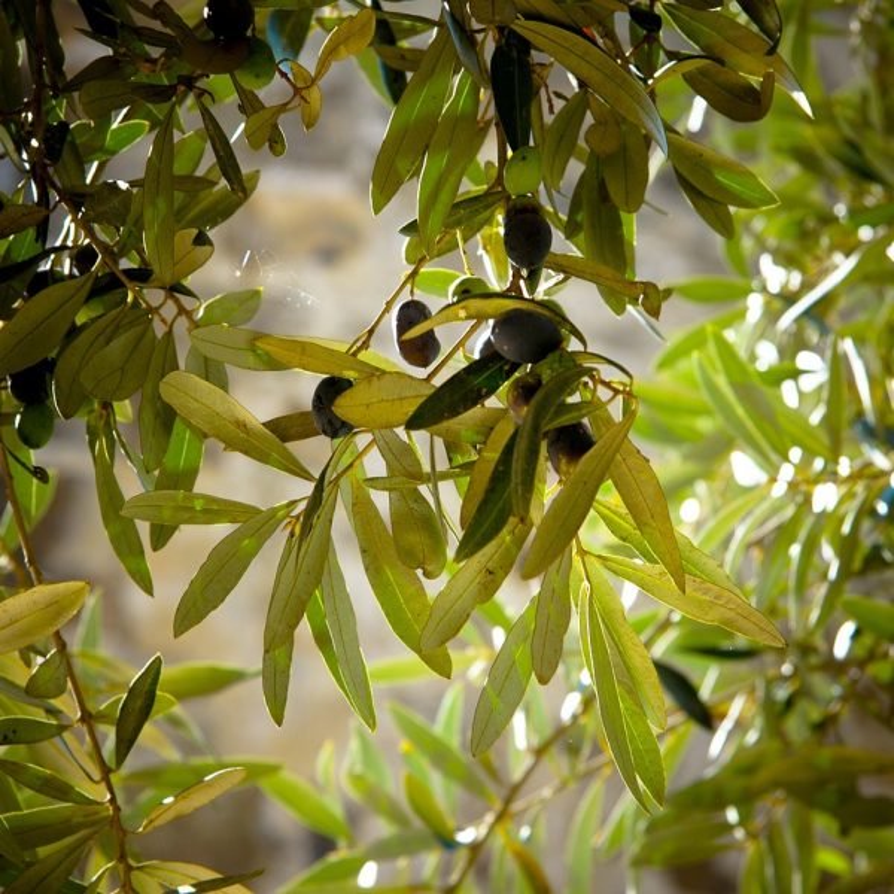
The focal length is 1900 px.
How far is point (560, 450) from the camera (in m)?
0.493
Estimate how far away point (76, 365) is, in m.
0.530
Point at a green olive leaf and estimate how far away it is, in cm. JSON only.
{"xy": [227, 422], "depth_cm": 51.3}
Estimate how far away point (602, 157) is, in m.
0.551
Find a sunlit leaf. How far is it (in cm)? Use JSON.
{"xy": [698, 599], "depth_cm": 50.9}
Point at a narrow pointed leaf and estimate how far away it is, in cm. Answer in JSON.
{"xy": [392, 578], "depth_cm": 52.9}
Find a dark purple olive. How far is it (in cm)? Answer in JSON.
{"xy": [526, 234], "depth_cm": 50.0}
